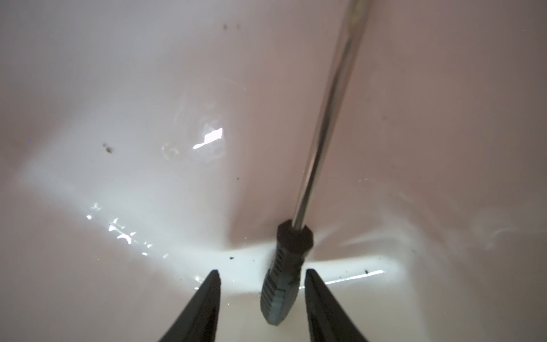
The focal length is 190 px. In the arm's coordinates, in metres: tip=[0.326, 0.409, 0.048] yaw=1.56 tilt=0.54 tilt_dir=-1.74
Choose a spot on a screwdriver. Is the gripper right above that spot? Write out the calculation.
Screwdriver: at (288, 254)
Going straight down, the gripper lands at: (274, 271)
Offset right in the image ≈ 0.008 m
Offset up in the image ≈ 0.014 m
Image right, in the arm's axes = (cos(yaw), sin(yaw)) = (cos(1.56), sin(1.56)) = (0.011, 1.000)
Image up, in the arm's axes = (-sin(yaw), cos(yaw)) = (-1.000, 0.011)
Move = offset right × image right + offset up × image up = 0.008 × (0.011, 1.000) + 0.014 × (-1.000, 0.011) = (-0.014, 0.008) m
Goal = tip + move = (0.326, 0.409) + (-0.014, 0.008) = (0.312, 0.417) m
Distance to move = √((-0.014)² + 0.008²) = 0.016 m
Lined up (within 0.02 m)? 0.016 < 0.02, so yes
